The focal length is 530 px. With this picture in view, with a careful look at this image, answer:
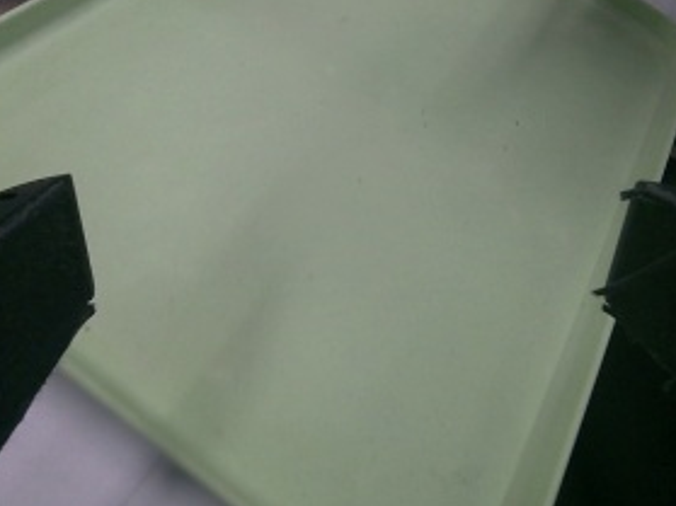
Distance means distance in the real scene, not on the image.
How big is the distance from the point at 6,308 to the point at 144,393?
0.104 m

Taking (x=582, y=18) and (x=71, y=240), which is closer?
(x=71, y=240)

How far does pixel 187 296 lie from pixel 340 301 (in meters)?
0.056

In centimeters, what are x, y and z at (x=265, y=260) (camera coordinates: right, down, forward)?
(-2.7, 0.3, 19.6)

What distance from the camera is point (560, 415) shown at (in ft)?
0.655

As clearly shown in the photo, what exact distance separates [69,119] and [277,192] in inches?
3.36

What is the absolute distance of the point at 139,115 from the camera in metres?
0.208

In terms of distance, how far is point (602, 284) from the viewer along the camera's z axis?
9.44 inches

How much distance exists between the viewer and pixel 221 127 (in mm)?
217

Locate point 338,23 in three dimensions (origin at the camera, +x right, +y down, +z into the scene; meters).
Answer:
(0.000, -0.118, 0.267)

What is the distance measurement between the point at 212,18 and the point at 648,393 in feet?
0.830

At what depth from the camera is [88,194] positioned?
187 mm

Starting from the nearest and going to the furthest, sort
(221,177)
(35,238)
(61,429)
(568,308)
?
(35,238) < (61,429) < (221,177) < (568,308)

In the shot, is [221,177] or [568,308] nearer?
[221,177]

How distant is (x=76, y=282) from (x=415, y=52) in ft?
0.776

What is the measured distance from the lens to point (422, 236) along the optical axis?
0.223 m

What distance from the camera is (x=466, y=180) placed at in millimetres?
245

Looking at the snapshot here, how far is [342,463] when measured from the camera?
172mm

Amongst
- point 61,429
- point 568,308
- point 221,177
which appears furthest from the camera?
point 568,308

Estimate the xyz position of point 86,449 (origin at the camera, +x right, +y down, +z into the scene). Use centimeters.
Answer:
(-7.6, 5.9, 15.5)

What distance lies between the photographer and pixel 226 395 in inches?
6.70

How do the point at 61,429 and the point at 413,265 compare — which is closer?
the point at 61,429

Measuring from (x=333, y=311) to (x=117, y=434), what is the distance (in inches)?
3.26
